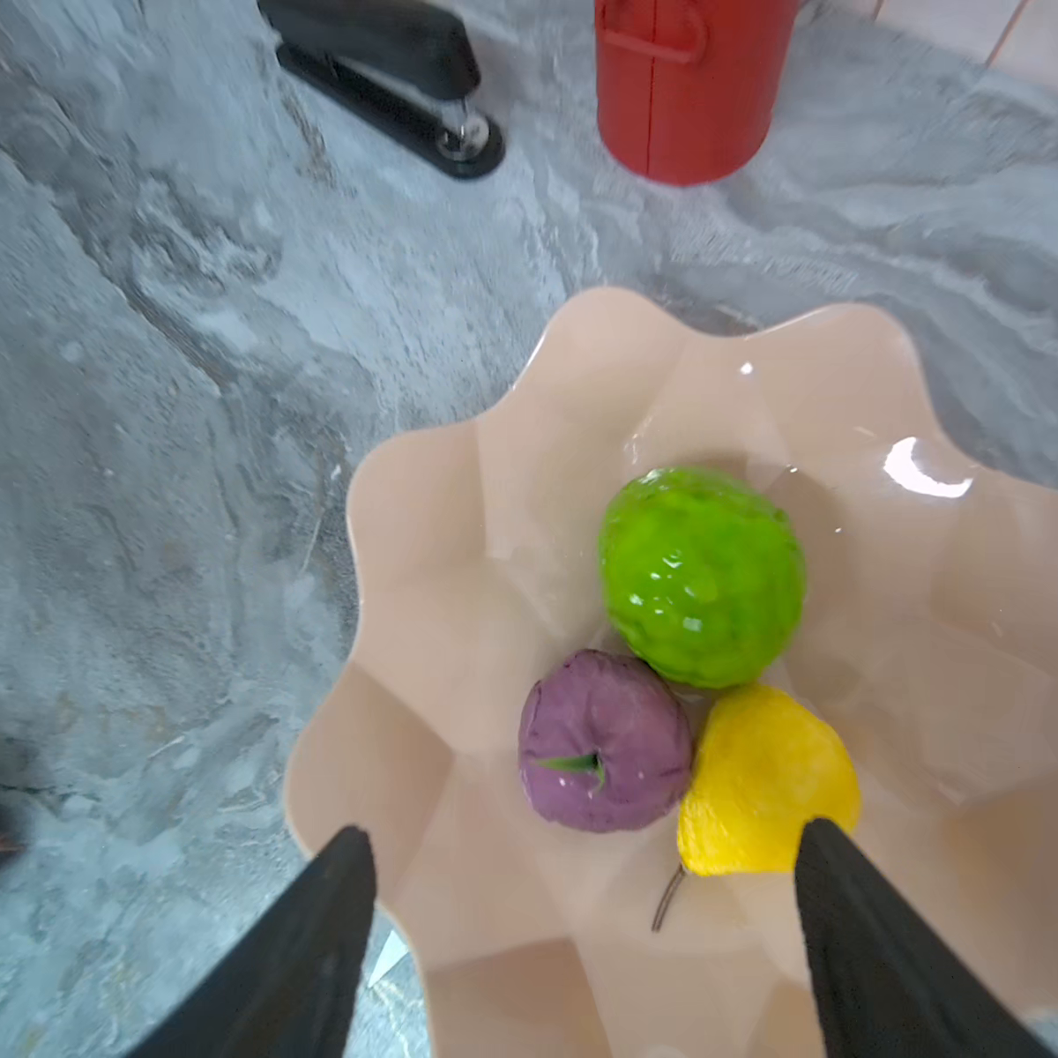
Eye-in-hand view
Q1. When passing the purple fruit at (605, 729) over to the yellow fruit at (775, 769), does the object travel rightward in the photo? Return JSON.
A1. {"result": "yes"}

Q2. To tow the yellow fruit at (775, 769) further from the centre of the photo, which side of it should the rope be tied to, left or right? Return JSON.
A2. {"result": "right"}

